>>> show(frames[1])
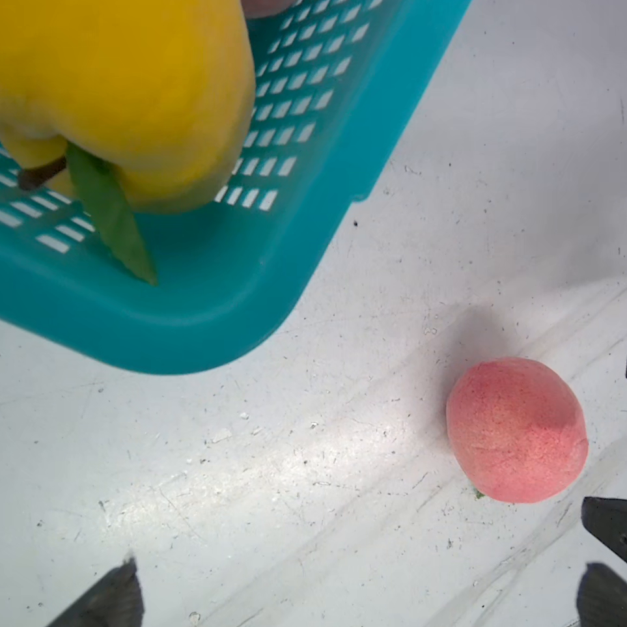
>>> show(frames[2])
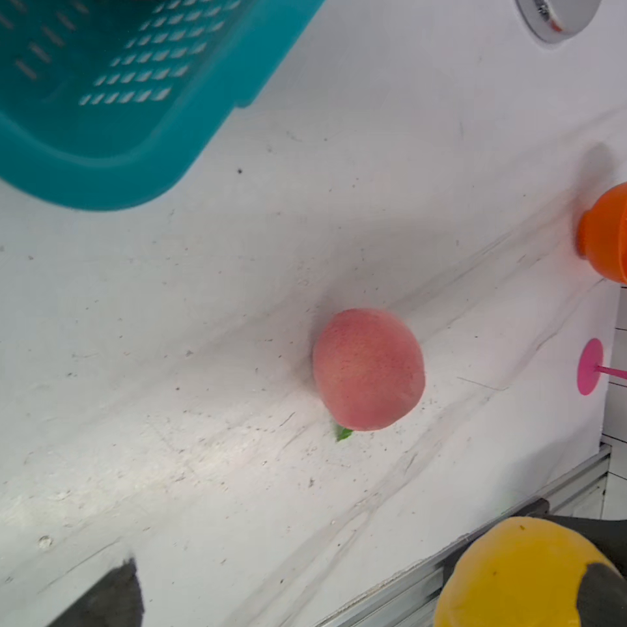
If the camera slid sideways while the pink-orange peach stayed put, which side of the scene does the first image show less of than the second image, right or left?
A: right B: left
A
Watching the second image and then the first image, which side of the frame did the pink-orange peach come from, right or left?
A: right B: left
B
